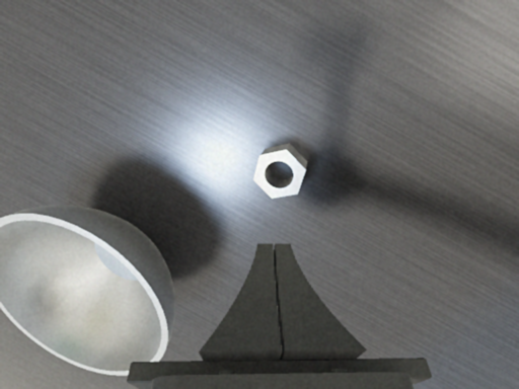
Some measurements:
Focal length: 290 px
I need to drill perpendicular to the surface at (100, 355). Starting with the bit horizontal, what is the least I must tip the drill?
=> About 13 deg.
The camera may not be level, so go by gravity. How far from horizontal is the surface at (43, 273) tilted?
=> About 56 deg.
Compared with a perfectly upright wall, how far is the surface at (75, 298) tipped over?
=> About 39 deg.
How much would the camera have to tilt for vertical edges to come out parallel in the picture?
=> About 62 deg.
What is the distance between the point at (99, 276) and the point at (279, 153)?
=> About 7.3 inches.
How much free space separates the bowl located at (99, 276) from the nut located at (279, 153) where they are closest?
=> About 2.9 inches.
